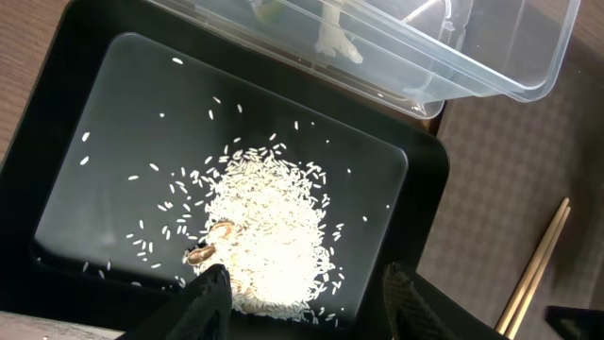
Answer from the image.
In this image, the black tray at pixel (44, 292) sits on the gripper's left.
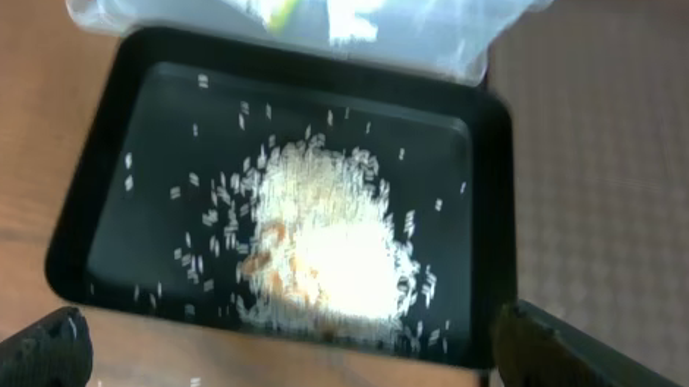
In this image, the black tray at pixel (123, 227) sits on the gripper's left.
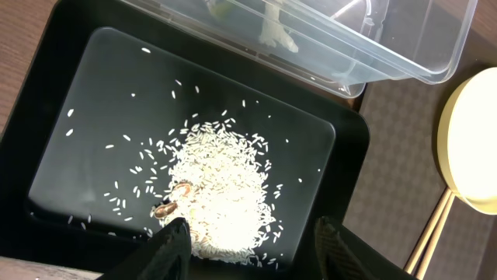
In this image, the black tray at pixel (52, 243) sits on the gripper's left.
